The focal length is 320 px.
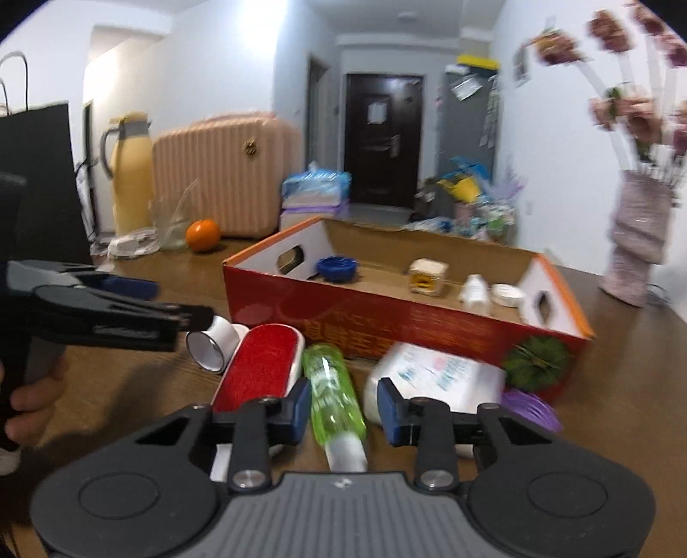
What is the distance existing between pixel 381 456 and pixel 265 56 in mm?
3032

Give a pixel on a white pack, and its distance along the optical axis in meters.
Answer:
(433,378), 0.196 meters

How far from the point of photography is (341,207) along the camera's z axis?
0.554 meters

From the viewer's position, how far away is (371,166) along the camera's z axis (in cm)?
432.3

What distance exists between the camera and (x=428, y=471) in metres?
0.060

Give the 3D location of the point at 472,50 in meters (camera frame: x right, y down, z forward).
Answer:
(1.407, -2.888, 2.443)

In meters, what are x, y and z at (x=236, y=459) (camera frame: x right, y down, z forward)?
(-0.025, 0.034, 0.064)

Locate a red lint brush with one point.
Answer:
(262, 369)

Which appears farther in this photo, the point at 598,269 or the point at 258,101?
the point at 258,101

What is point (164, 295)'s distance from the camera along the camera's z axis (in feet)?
1.225

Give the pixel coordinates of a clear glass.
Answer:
(172, 228)

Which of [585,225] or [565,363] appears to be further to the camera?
[585,225]

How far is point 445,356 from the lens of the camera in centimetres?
21.7

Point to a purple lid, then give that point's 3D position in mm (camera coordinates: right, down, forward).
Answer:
(532,408), at (134, 71, 194)

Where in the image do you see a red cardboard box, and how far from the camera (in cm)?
[386, 318], 24.4 cm

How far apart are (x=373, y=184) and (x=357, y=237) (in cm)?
436.7

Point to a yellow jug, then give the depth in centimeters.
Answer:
(129, 172), 54.8 centimeters

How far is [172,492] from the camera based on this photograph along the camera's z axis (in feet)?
0.153

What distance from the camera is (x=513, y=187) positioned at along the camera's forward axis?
189.4 cm

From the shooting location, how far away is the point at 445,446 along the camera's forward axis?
2.76 inches

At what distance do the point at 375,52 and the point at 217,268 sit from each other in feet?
15.527

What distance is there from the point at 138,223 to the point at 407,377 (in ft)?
2.332

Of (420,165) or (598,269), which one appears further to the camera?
(420,165)
